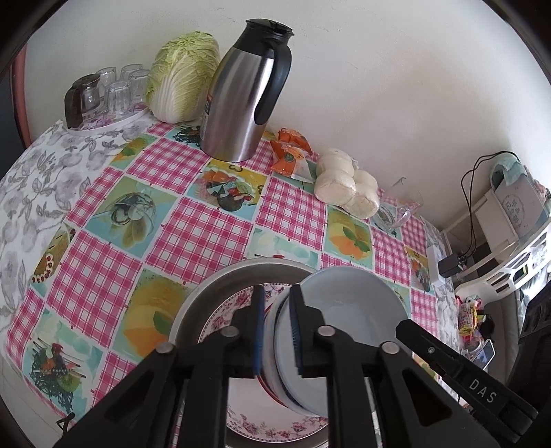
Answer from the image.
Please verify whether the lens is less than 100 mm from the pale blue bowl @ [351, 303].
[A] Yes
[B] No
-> B
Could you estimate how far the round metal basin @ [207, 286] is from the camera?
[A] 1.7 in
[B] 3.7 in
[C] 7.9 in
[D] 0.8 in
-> C
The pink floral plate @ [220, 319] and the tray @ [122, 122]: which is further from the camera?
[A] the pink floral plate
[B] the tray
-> B
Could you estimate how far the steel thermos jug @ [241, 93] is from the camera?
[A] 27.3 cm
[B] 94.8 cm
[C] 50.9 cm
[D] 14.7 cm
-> A
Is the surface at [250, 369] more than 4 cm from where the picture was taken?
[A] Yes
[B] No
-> A
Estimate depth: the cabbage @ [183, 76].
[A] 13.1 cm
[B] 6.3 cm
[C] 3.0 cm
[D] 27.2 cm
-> D
